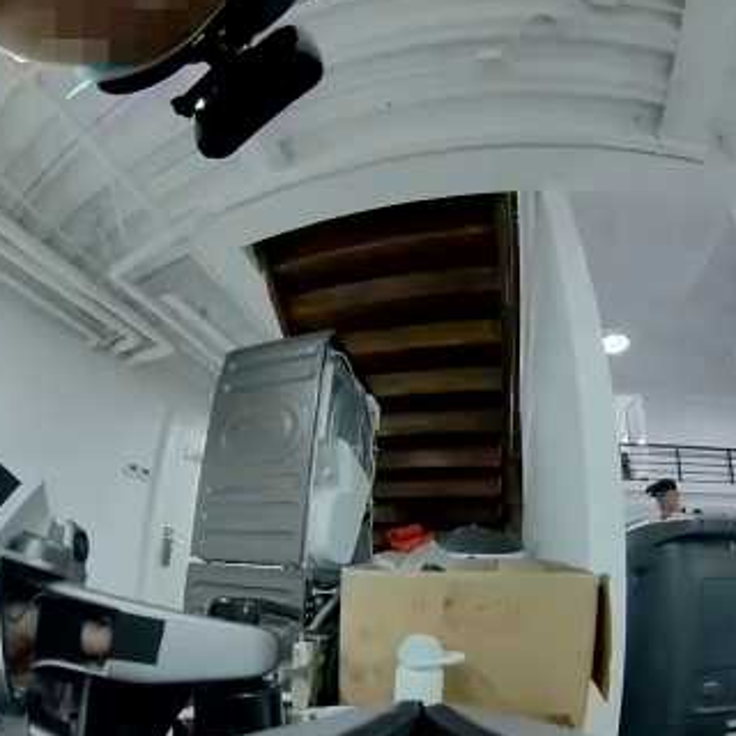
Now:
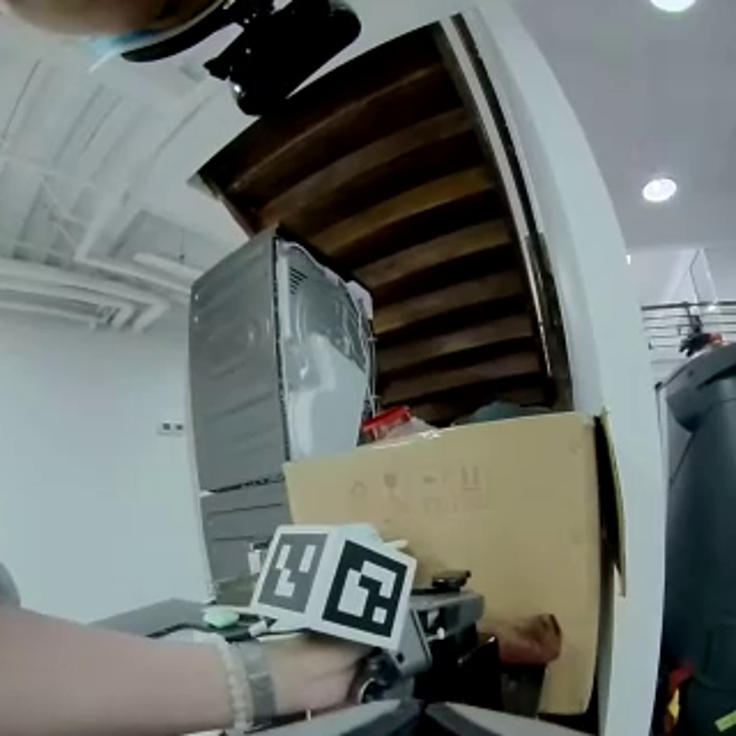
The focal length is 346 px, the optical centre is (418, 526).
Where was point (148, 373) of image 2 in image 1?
[127, 410]
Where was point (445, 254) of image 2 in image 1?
[444, 384]
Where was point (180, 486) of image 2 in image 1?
[132, 530]
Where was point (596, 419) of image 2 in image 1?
[601, 580]
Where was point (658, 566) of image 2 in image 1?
[620, 680]
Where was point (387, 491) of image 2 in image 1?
[443, 611]
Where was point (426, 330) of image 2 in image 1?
[409, 443]
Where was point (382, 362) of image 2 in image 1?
hidden
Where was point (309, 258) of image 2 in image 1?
[347, 369]
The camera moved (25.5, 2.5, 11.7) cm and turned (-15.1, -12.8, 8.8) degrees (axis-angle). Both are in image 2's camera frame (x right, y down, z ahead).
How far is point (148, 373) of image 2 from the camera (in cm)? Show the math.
In image 1: (127, 410)
Lens distortion: too large to triangulate
Depth by eye ~ 211.4 cm
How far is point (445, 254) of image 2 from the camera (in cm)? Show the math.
In image 1: (444, 384)
Lens distortion: too large to triangulate
Depth by eye ~ 150.4 cm
